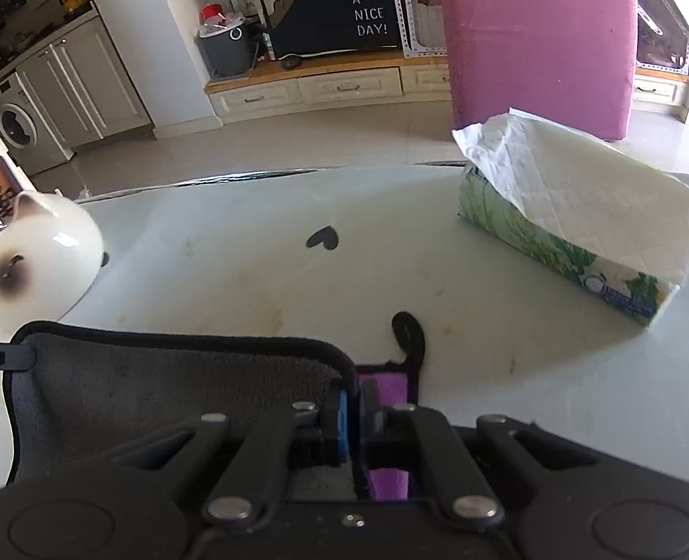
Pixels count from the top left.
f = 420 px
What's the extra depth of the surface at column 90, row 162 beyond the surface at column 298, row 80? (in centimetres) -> Roughly 52cm
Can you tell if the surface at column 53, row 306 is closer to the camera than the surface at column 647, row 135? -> Yep
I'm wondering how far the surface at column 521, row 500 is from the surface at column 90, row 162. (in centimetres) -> Roughly 292cm
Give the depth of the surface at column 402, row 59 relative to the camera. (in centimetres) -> Roughly 163cm
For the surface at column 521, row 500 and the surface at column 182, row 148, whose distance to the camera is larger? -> The surface at column 182, row 148
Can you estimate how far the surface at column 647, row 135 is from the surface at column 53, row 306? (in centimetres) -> Roughly 204cm
